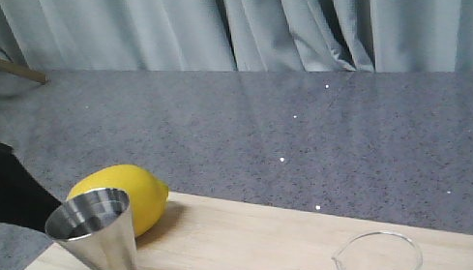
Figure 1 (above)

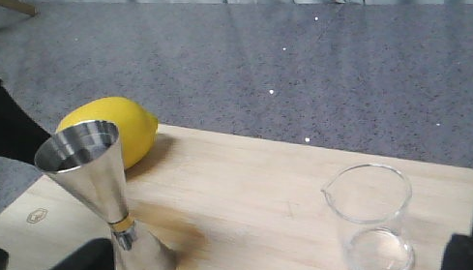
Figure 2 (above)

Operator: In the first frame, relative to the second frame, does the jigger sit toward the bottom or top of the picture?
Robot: bottom
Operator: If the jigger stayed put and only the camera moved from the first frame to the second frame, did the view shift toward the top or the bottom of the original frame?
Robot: the bottom
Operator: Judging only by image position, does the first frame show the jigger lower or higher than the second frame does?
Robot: lower
